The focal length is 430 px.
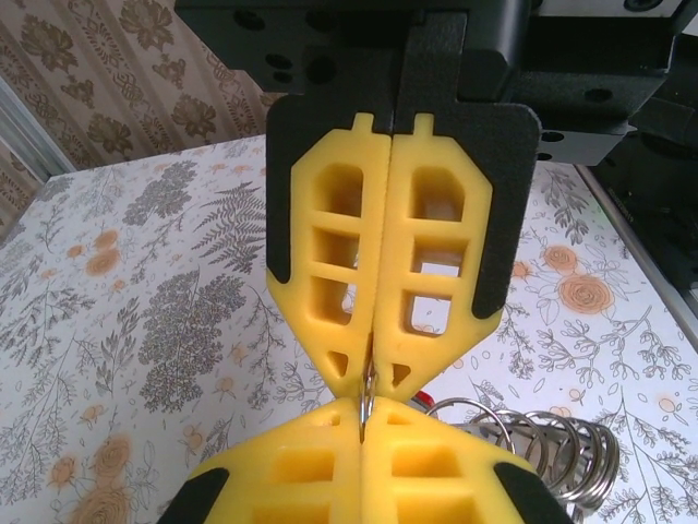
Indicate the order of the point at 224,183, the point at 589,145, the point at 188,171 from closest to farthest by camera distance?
the point at 589,145
the point at 224,183
the point at 188,171

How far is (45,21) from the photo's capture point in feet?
1.776

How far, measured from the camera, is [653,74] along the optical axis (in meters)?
0.088

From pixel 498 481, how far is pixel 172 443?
0.327 m

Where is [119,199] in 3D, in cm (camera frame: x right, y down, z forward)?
(-31.5, -8.6, 57.0)

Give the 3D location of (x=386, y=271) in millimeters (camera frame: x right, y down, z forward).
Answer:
(7, 2, 87)

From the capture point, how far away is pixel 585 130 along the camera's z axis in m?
0.108

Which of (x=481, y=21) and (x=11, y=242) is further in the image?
(x=11, y=242)

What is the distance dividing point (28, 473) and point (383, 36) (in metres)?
0.414

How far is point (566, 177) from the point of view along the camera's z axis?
0.436 m

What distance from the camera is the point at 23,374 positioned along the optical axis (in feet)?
1.302

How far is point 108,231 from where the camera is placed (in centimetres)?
52.5

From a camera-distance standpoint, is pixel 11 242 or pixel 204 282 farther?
pixel 11 242

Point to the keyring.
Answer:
(524, 442)

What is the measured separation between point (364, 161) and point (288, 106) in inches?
0.78

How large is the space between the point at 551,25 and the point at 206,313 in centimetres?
37.6

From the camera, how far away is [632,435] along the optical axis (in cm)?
26.9

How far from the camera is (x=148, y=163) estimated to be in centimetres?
61.9
